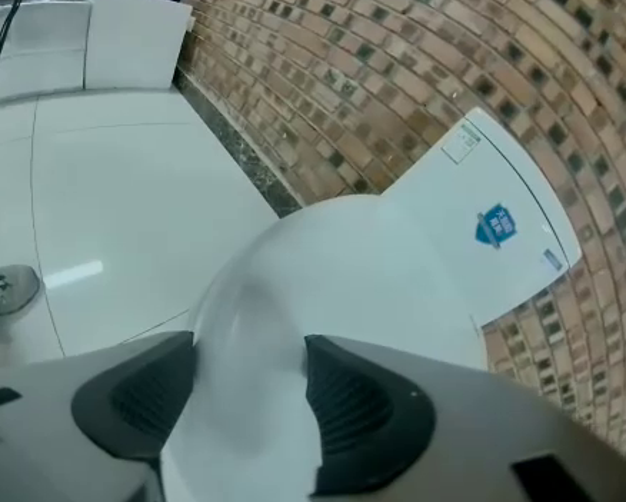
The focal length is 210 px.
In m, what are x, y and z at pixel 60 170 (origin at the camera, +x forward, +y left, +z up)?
(0.337, 0.752, 0.233)

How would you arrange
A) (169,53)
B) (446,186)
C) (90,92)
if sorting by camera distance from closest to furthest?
(446,186), (90,92), (169,53)

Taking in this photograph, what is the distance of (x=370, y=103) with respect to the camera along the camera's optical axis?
551mm

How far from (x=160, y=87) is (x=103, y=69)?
0.353 meters

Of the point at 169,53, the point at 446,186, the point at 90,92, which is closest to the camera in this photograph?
the point at 446,186

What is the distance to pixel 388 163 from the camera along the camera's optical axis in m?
0.601

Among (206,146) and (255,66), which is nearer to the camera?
(255,66)

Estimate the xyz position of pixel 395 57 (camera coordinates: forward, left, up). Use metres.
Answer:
(0.460, -0.258, 0.499)

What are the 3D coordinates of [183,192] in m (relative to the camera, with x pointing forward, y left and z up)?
(0.624, 0.434, 0.198)

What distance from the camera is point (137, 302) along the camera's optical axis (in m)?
0.394

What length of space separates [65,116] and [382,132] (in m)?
1.183

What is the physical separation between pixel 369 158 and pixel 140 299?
73.0cm

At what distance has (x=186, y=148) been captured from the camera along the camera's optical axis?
0.732m

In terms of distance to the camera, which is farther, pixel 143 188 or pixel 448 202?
pixel 143 188

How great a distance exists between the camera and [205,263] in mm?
563

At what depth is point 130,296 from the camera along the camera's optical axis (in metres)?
0.387

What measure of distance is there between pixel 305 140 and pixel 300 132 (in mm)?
36

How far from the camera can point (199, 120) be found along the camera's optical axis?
87.5 centimetres

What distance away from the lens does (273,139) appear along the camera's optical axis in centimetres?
75.8

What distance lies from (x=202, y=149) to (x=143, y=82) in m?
0.594

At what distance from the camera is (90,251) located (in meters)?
0.352

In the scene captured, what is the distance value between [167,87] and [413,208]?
4.514 feet
